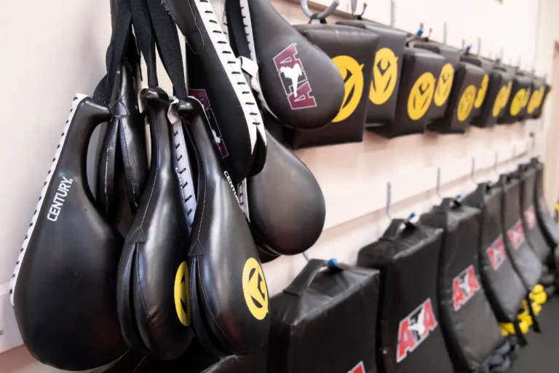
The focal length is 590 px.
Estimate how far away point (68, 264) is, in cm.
65.9
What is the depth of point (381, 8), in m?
1.295
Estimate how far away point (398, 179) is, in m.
1.473
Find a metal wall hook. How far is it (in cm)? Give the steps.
Position in the image: (389, 199)
Endpoints: (389, 181), (389, 218)
Size in the image = 218 - 181 = 37 px
Actual size: about 9.0 cm
Depth = focal length * actual size / size in the image = 590 * 9.0 / 37 = 143.5 cm
